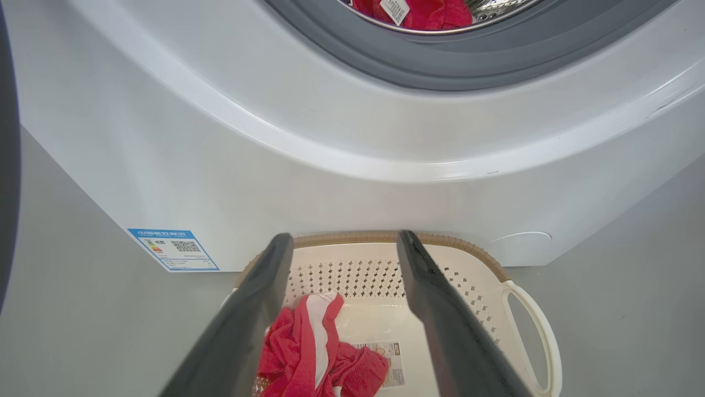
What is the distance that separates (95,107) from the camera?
0.161m

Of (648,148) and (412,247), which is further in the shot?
(648,148)

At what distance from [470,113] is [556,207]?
176 mm

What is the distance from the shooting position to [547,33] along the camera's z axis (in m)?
0.186

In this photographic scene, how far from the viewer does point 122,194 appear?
0.736 feet

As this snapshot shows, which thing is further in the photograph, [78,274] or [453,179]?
[78,274]

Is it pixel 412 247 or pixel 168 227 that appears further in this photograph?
pixel 168 227

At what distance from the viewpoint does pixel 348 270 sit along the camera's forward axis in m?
0.330

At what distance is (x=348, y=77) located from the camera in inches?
7.11

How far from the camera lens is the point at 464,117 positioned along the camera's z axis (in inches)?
8.42

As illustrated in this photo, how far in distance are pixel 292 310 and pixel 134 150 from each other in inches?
9.42

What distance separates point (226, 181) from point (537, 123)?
0.263 meters

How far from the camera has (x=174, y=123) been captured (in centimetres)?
17.5

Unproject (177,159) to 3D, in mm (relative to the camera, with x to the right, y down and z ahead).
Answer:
(-130, -24, 200)

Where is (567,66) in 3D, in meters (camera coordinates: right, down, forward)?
(0.153, -0.089, 0.184)

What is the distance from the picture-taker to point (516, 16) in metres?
0.212

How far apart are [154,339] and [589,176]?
51.4 cm
